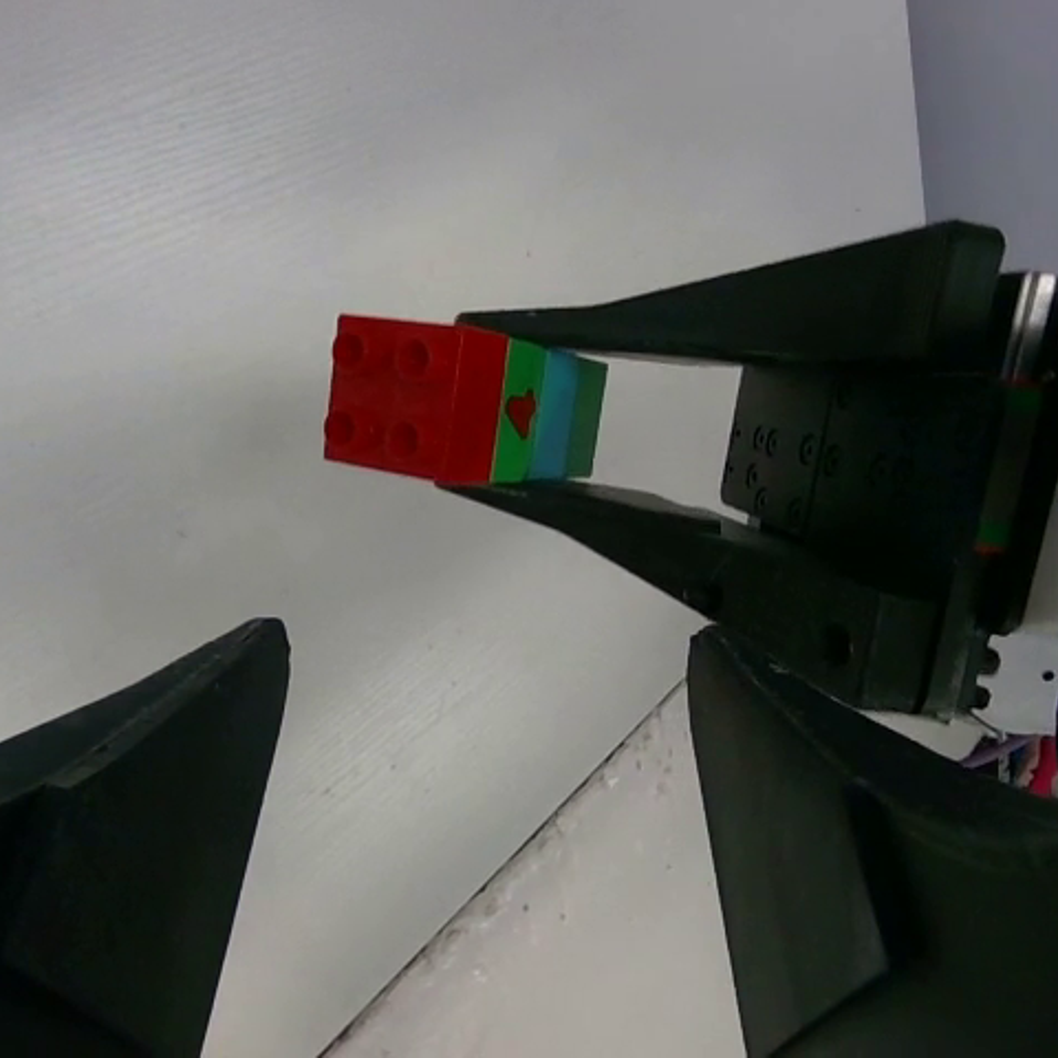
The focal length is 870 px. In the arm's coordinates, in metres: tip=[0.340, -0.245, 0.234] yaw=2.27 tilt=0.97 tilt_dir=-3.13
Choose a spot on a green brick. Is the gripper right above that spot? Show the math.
Green brick: pixel (525, 358)
Spot straight below the gripper: (92, 509)
Gap right in the image ~ 0.042 m
Gap up in the image ~ 0.050 m
Image right, in the arm's axes = (cos(yaw), sin(yaw)) = (cos(2.27), sin(2.27)) = (-0.644, 0.765)
Image up, in the arm's axes = (-sin(yaw), cos(yaw)) = (-0.765, -0.644)
Move = gap right * image right + gap up * image up = 0.042 * (-0.644, 0.765) + 0.050 * (-0.765, -0.644) = (-0.065, 0.000) m
Goal = tip + move = (0.340, -0.245) + (-0.065, 0.000) = (0.275, -0.245) m
Length of the move = sqrt((-0.065)**2 + 0.000**2) = 0.065 m
Lined up (within 0.02 m)? 0.065 >= 0.02, so no
